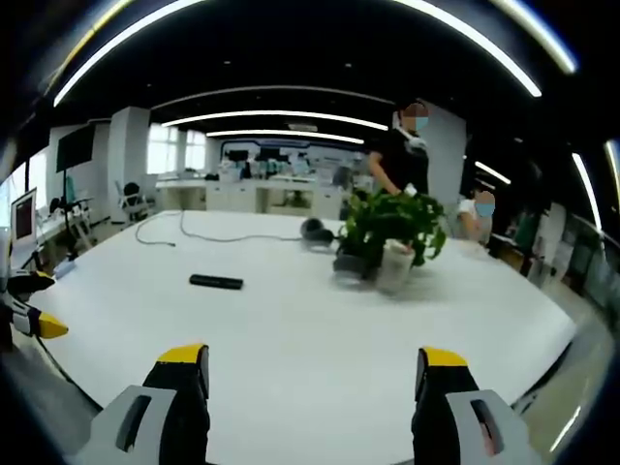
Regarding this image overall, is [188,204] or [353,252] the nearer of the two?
[353,252]

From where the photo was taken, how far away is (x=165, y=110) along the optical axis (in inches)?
105.64

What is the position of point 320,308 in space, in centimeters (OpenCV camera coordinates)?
(2.2, 13.2, 44.7)

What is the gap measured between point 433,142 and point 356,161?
213.9 cm

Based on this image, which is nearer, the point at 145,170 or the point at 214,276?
the point at 214,276

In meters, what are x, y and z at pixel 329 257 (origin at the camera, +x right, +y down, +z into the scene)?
(0.068, 0.027, 0.710)

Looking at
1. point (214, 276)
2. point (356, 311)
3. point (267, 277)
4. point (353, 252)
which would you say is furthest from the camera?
point (353, 252)

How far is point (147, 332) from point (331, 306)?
1.341 ft

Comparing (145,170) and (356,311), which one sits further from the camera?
(145,170)

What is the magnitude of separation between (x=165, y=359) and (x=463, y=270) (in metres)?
0.98

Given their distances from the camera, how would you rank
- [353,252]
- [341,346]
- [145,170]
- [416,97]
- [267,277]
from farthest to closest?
1. [145,170]
2. [416,97]
3. [353,252]
4. [267,277]
5. [341,346]

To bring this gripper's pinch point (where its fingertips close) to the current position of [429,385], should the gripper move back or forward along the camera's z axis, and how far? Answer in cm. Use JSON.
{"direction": "back", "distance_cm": 6.4}

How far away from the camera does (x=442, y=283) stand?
1.964ft

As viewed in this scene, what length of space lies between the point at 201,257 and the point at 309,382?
51.8 cm

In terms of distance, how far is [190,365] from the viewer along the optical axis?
7.5 cm

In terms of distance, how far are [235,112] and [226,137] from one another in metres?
1.09

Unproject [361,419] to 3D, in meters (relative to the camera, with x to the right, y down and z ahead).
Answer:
(0.072, 0.239, 0.207)

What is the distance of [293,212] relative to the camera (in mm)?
3046

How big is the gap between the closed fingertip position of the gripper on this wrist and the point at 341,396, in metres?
0.21

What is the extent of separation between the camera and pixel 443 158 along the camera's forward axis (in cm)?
228.0

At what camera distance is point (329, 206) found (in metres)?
2.74

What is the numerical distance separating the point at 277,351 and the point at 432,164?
9.922 feet

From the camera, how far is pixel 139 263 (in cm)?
49.6

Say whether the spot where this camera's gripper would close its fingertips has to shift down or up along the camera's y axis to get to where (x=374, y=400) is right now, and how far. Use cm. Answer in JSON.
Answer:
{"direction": "down", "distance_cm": 17.4}

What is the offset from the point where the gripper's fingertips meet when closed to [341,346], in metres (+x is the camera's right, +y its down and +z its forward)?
(0.046, 0.123, 0.218)

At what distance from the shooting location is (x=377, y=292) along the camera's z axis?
52.7 centimetres

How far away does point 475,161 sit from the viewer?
2187mm
